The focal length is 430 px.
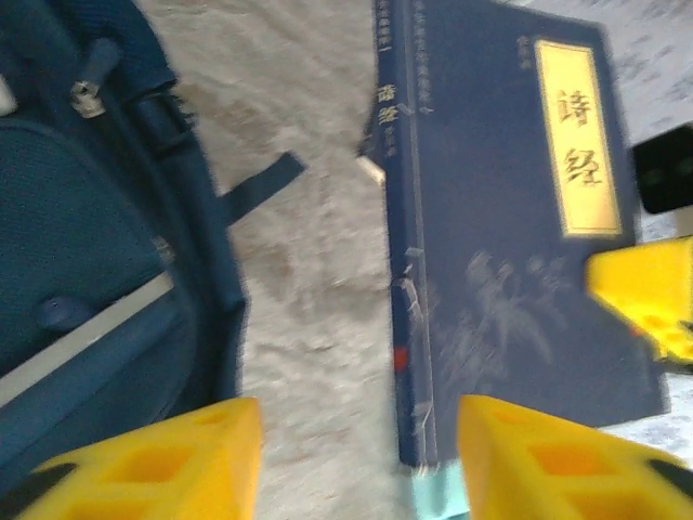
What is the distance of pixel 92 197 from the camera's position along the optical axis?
0.674ft

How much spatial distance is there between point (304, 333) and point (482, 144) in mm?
253

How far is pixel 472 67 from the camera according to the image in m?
0.173

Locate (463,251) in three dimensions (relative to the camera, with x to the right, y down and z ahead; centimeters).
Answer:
(4.1, -0.3, 15.5)

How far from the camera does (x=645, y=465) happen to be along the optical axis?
0.061 m

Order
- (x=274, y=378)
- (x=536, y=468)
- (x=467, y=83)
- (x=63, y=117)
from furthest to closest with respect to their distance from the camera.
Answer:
(x=274, y=378) → (x=63, y=117) → (x=467, y=83) → (x=536, y=468)

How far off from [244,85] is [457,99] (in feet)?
0.886

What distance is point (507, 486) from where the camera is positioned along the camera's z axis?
6.5 cm

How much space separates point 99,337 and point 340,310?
0.244m

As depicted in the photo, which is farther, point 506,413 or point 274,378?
point 274,378

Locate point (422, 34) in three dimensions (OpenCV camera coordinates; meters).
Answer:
(0.027, -0.087, 0.163)

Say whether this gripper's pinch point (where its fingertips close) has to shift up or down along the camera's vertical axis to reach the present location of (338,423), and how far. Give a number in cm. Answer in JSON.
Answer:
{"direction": "down", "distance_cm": 11.2}

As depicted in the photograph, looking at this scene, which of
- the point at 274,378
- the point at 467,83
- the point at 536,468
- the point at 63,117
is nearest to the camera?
the point at 536,468

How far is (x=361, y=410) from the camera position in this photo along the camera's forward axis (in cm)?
40.7

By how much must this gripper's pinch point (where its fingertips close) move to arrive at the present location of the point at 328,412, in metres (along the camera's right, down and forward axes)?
(-0.022, 0.100, 0.285)

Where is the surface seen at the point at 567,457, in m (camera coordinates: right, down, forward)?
(0.036, 0.033, 0.071)

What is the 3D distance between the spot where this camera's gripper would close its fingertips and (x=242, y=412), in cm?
2.6

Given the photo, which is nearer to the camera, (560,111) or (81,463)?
(81,463)

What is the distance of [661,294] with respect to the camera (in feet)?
0.534

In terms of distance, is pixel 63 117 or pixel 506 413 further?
pixel 63 117

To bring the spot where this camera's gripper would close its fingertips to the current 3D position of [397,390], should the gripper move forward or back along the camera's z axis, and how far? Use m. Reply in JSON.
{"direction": "forward", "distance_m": 0.044}

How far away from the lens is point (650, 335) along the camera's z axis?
18.1cm

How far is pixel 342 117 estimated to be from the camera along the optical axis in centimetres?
47.1

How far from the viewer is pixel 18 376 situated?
0.559 ft

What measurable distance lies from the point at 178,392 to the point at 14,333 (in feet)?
0.244

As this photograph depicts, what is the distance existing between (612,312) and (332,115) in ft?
1.175

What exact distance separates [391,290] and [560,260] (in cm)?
8.0
